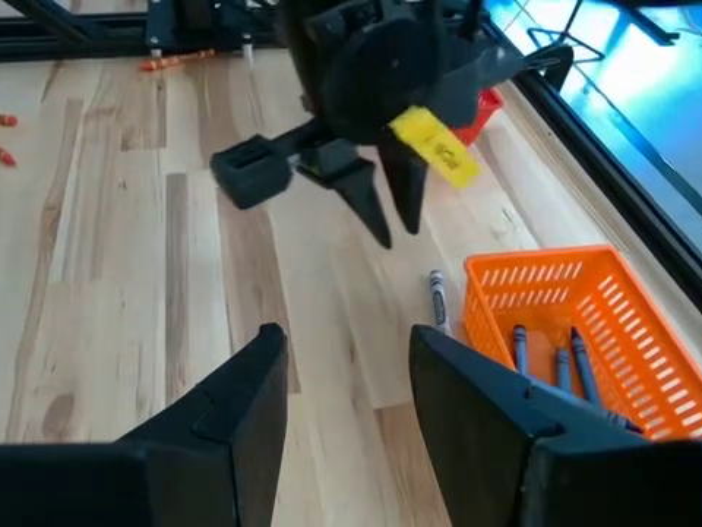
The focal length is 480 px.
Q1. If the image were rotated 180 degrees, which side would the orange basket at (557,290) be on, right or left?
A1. left

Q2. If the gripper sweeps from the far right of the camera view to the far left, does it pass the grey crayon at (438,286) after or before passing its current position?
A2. before

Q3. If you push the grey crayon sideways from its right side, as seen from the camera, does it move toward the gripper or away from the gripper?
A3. toward the gripper

